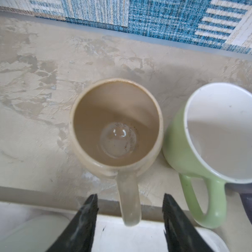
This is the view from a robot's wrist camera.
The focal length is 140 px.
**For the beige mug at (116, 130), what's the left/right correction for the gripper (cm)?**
2.3 centimeters to the left

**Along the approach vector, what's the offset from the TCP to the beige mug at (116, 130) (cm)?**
12.7 centimeters

